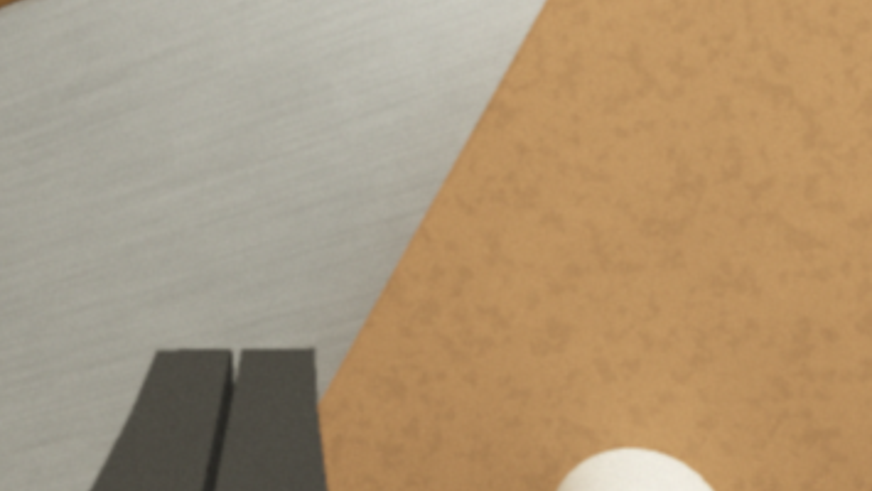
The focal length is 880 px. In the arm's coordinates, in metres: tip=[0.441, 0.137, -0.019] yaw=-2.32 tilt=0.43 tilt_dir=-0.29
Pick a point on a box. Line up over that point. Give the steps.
Box: pixel (718, 214)
Spot straight below the gripper: (372, 238)
Gap right in the picture ~ 0.049 m
Gap up in the picture ~ 0.010 m
Picture right, in the arm's axes = (cos(yaw), sin(yaw)) = (cos(-2.32), sin(-2.32)) = (-0.681, -0.732)
Picture up, in the arm's axes = (-sin(yaw), cos(yaw)) = (0.732, -0.681)
Move = gap right * picture right + gap up * picture up = 0.049 * (-0.681, -0.732) + 0.010 * (0.732, -0.681) = (-0.026, -0.043) m
Target = tip + move = (0.441, 0.137) + (-0.026, -0.043) = (0.415, 0.094) m
Distance to move = sqrt((-0.026)**2 + (-0.043)**2) = 0.050 m
Lined up already (within 0.02 m)? 0.050 >= 0.02, so no
